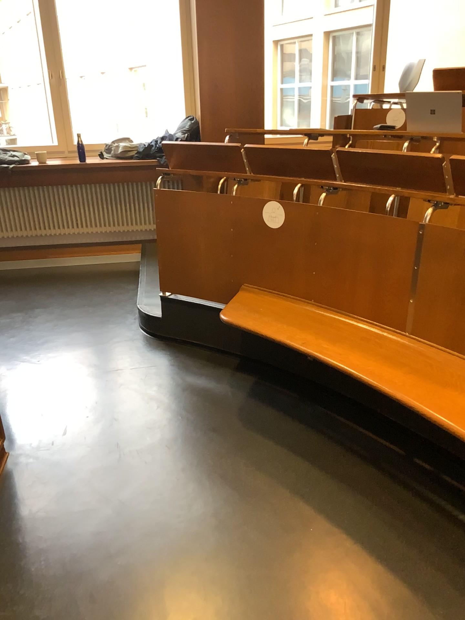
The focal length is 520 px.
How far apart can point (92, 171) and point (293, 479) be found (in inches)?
143

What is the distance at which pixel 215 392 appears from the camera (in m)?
2.80

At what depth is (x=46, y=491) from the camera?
2.12m

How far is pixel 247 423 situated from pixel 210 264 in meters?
0.98

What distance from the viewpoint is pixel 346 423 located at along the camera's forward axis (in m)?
2.47

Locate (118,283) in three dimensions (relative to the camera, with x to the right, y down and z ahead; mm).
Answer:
(-985, -173, 4500)

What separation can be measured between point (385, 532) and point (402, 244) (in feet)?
3.73

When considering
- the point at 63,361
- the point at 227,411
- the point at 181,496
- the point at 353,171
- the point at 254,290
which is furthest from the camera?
the point at 63,361

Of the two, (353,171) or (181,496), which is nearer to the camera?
(181,496)

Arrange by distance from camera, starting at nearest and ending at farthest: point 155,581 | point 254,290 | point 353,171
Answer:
point 155,581 < point 353,171 < point 254,290

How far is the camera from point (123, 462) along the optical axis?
7.45ft

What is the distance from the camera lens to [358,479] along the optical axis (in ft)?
7.00

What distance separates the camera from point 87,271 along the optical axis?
483 centimetres

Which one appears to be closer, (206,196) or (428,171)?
(428,171)

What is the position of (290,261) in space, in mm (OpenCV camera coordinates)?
(306, -215, 2668)

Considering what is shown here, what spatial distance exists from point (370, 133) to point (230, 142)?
47.1 inches

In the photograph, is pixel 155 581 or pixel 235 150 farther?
pixel 235 150

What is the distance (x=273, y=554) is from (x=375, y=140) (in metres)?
2.46

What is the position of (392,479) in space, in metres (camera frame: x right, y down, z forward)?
(0.66, 0.73, 2.13)

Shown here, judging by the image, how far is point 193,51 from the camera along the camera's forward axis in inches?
178

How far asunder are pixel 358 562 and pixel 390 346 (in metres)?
0.86

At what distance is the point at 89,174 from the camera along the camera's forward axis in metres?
4.78

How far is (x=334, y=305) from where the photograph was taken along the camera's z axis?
8.38 feet
